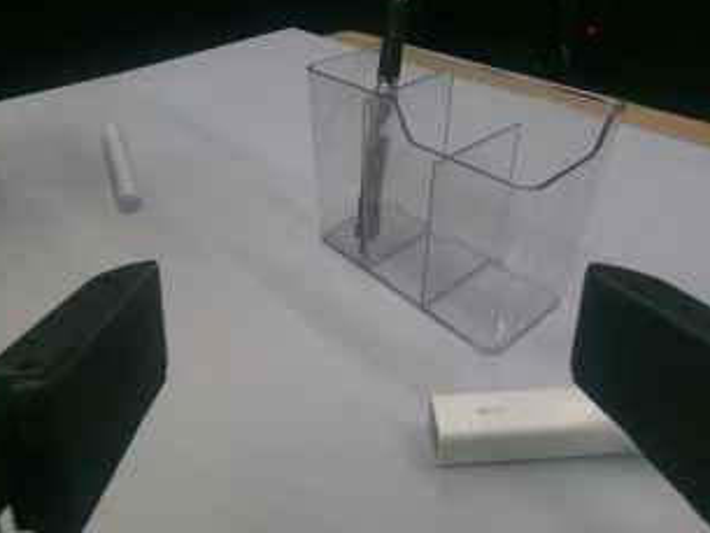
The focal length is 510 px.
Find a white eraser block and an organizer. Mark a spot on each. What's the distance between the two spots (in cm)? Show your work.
White eraser block: at (534, 422), depth ≈ 17.5 cm
Organizer: at (457, 217), depth ≈ 20.2 cm
Offset in the image plane ≈ 7.6 cm
Depth offset = 20.2 - 17.5 = 2.7 cm
Distance = sqrt(offset in the image plane^2 + depth offset^2) = sqrt(7.6^2 + 2.7^2) = 8.1 cm
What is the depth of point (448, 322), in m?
0.238
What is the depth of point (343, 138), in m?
0.240
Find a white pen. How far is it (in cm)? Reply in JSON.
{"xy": [117, 154], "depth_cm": 38.9}
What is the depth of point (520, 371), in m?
0.219
